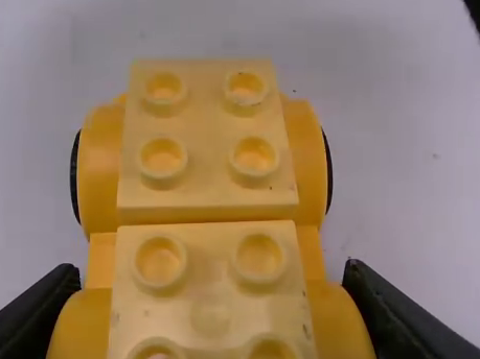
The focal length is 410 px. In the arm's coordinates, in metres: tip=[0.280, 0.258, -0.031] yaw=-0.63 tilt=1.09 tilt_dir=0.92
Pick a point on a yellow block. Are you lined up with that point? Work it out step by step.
Yellow block: at (210, 306)
Spot straight below the gripper: (209, 286)
Offset right in the picture ≈ 0.000 m
Offset up in the picture ≈ -0.011 m
Picture right, in the arm's axes = (cos(yaw), sin(yaw)) = (cos(-0.63), sin(-0.63)) = (0.808, -0.589)
Picture up, in the arm's axes = (-sin(yaw), cos(yaw)) = (0.589, 0.808)
Move = offset right × picture right + offset up × picture up = 0.000 × (0.808, -0.589) + (-0.011) × (0.589, 0.808) = (-0.006, -0.009) m
Goal = tip + move = (0.280, 0.258) + (-0.006, -0.009) = (0.274, 0.249) m
Distance to move = √((-0.006)² + (-0.009)²) = 0.011 m
Lined up (within 0.02 m)? 0.011 < 0.02, so yes
